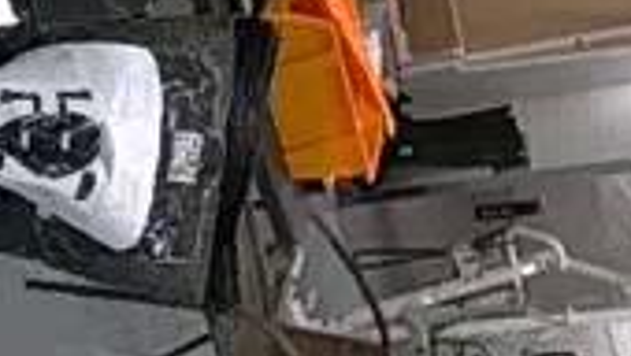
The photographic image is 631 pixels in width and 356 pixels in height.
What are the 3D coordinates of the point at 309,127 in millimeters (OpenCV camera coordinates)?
(-12, -89, 1403)

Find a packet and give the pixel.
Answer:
(206, 183)

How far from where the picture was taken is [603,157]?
4.76m

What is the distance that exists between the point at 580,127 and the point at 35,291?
3.81 meters

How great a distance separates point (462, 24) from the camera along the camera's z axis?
352.1 cm

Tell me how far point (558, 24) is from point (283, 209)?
239.3cm

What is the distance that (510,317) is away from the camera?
4639 millimetres

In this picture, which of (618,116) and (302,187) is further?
(618,116)

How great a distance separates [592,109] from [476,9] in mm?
1830

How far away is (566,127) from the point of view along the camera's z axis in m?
5.00

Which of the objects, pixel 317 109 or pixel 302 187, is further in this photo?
pixel 302 187

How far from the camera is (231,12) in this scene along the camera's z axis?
4.225 feet

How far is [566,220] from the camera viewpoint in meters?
4.80

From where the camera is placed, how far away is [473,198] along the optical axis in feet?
15.77

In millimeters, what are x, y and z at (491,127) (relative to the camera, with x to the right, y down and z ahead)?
(1113, -327, 5209)

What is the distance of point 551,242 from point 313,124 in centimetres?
229.4

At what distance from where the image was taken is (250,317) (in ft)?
5.80

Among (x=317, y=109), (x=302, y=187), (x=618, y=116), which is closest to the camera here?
(x=317, y=109)
